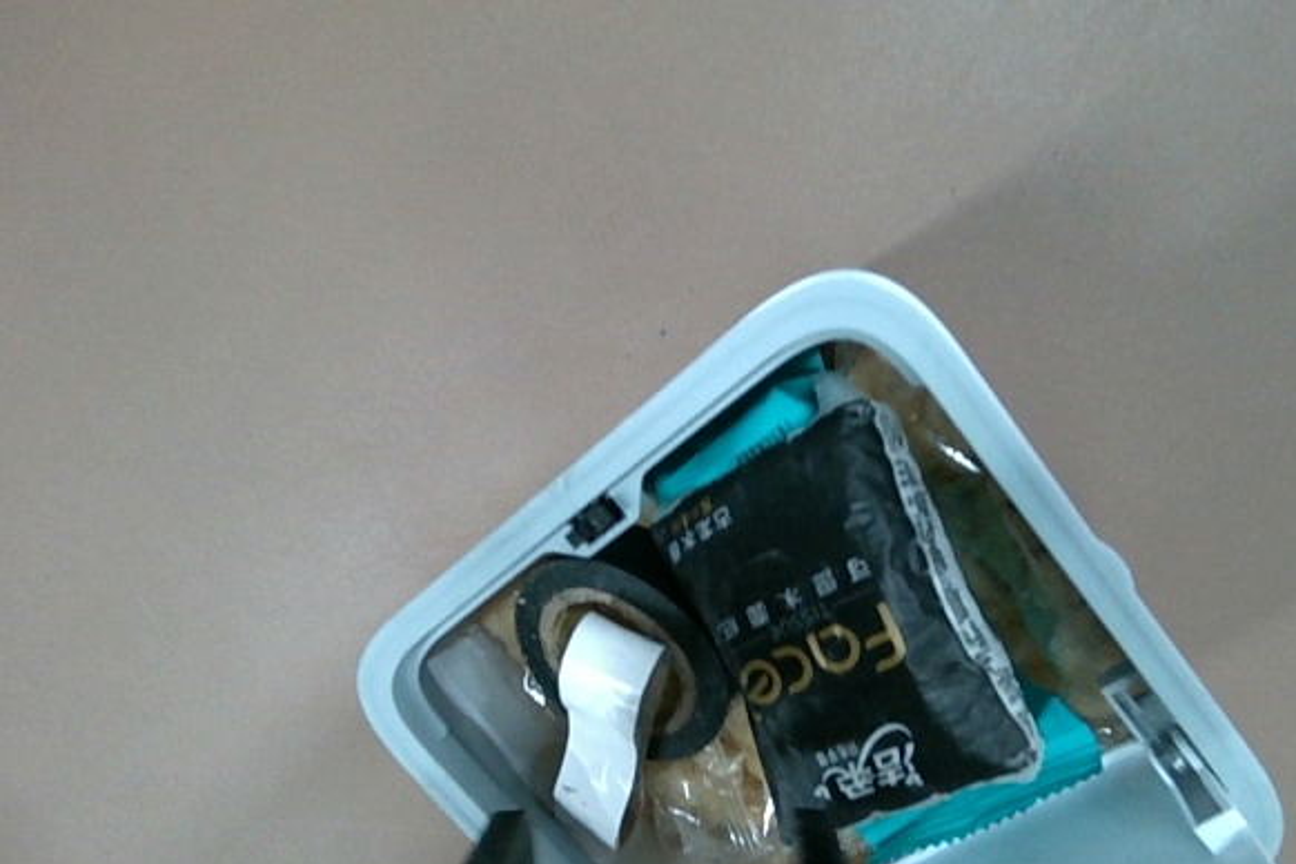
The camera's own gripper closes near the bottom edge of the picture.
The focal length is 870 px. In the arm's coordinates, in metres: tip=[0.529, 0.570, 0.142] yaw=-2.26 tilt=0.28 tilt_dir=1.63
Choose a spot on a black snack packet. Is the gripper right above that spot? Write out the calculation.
Black snack packet: at (813, 557)
Going straight down, the gripper lands at: (704, 743)
Gap right in the image ≈ 0.025 m
Gap up in the image ≈ 0.049 m
Image right, in the arm's axes = (cos(yaw), sin(yaw)) = (cos(-2.26), sin(-2.26)) = (-0.636, -0.772)
Image up, in the arm's axes = (-sin(yaw), cos(yaw)) = (0.772, -0.636)
Move = gap right * image right + gap up * image up = 0.025 * (-0.636, -0.772) + 0.049 * (0.772, -0.636) = (0.022, -0.050) m
Target = tip + move = (0.529, 0.570) + (0.022, -0.050) = (0.551, 0.520) m
Distance to move = sqrt(0.022^2 + (-0.050)^2) = 0.055 m
Lined up (within 0.02 m)? 0.055 >= 0.02, so no
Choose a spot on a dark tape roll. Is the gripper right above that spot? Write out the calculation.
Dark tape roll: at (571, 588)
Going straight down, the gripper lands at: (704, 743)
Gap right in the image ≈ -0.028 m
Gap up in the image ≈ 0.039 m
Image right, in the arm's axes = (cos(yaw), sin(yaw)) = (cos(-2.26), sin(-2.26)) = (-0.636, -0.772)
Image up, in the arm's axes = (-sin(yaw), cos(yaw)) = (0.772, -0.636)
Move = gap right * image right + gap up * image up = -0.028 * (-0.636, -0.772) + 0.039 * (0.772, -0.636) = (0.048, -0.003) m
Target = tip + move = (0.529, 0.570) + (0.048, -0.003) = (0.577, 0.567) m
Distance to move = sqrt(0.048^2 + (-0.003)^2) = 0.048 m
Lined up (within 0.02 m)? 0.048 >= 0.02, so no
